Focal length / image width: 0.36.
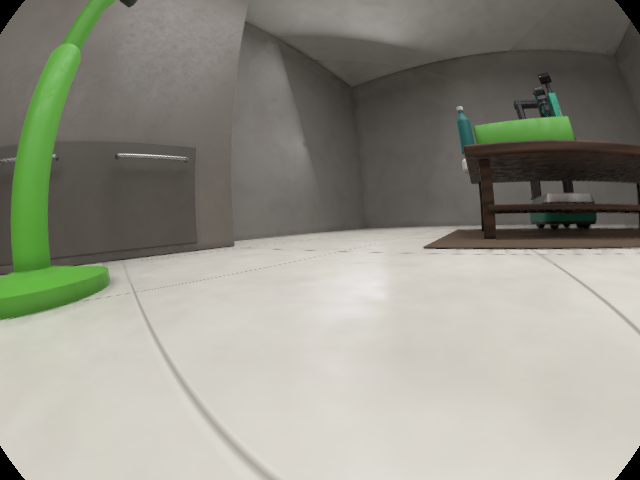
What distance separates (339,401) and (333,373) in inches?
1.02

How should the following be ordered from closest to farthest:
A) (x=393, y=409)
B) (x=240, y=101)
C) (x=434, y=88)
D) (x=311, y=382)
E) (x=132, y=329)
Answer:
(x=393, y=409), (x=311, y=382), (x=132, y=329), (x=240, y=101), (x=434, y=88)

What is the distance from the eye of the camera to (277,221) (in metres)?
2.34

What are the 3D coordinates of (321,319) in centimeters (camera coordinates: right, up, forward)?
(0.1, -7.6, 20.9)

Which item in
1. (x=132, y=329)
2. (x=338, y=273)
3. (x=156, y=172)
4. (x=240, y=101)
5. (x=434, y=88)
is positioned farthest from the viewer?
(x=434, y=88)

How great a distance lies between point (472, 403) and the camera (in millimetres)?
74

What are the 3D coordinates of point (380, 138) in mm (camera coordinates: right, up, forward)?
(997, 1673, 3439)

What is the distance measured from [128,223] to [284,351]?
106.3 centimetres

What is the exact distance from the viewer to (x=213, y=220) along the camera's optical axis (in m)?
1.15

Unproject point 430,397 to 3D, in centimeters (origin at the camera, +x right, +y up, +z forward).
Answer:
(5.6, -8.0, 8.8)

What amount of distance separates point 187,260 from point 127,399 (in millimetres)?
720

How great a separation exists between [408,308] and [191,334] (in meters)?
0.21

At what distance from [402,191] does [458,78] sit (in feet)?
6.93

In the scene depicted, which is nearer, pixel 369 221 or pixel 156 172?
pixel 156 172

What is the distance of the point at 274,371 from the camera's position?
0.13m

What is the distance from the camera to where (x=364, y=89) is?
11.423 ft

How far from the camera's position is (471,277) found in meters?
0.29

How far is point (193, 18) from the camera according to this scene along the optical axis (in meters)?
0.84

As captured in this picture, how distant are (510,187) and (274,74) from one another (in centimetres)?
335.6

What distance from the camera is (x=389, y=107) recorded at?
3253 millimetres

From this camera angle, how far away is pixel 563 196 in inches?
35.55

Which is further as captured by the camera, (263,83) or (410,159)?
(410,159)

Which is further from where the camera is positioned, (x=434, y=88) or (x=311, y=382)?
(x=434, y=88)
